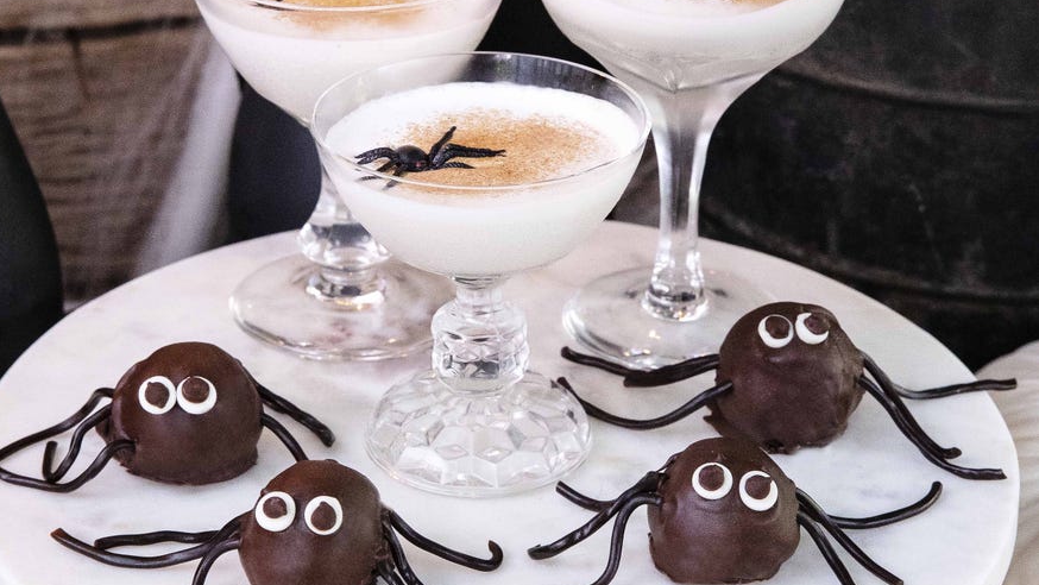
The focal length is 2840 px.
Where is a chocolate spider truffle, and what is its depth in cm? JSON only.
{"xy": [792, 387], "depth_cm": 81.7}
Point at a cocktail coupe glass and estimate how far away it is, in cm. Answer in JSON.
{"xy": [686, 55], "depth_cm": 83.2}
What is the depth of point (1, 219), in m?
0.950
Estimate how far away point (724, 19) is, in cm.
81.8
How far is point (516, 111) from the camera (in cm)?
81.6
